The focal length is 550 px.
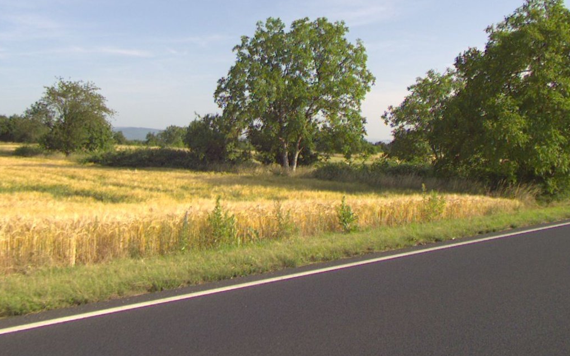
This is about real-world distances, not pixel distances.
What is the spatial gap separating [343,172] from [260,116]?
6.96 meters

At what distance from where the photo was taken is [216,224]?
1098 cm

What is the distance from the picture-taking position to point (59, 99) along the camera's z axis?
2258 inches

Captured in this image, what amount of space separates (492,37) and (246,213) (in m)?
22.3

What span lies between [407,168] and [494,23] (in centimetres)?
899

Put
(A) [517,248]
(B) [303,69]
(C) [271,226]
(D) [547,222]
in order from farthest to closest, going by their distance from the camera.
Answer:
(B) [303,69]
(D) [547,222]
(C) [271,226]
(A) [517,248]

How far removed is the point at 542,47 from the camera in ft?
85.5

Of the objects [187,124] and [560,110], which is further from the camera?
[187,124]

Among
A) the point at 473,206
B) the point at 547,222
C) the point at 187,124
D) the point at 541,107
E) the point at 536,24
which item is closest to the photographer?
the point at 547,222

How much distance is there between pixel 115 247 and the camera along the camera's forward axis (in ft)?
31.5

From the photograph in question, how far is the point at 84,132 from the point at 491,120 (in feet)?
153

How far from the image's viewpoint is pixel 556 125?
2402cm

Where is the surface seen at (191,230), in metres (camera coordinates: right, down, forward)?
(-1.85, 0.99, 10.78)

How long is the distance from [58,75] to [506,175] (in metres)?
47.4

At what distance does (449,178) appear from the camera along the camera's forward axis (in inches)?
1223

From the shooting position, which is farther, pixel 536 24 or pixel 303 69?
pixel 303 69

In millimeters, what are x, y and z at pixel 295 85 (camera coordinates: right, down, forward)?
(608, -5619, 35002)

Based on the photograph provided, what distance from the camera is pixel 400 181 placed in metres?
31.0

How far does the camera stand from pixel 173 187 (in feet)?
80.8

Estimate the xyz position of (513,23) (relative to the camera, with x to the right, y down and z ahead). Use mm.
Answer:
(11097, -7325, 28450)

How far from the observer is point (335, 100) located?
37513mm

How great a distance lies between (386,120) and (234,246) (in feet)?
119
